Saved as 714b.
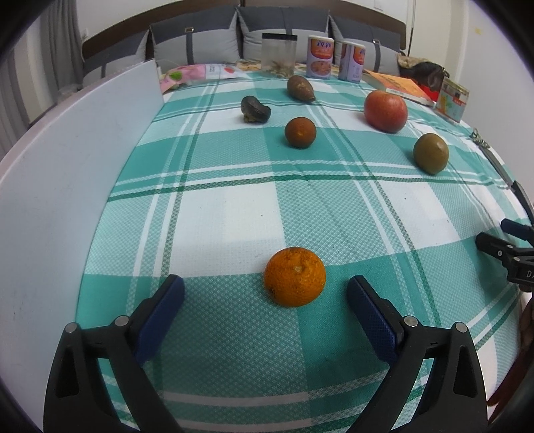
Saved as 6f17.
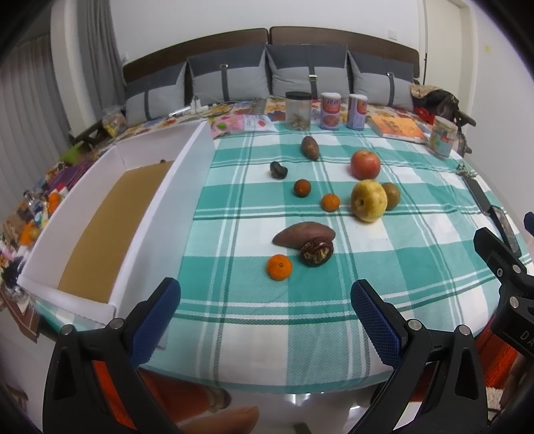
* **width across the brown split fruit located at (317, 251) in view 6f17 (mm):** 44
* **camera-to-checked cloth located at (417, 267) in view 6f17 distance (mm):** 246
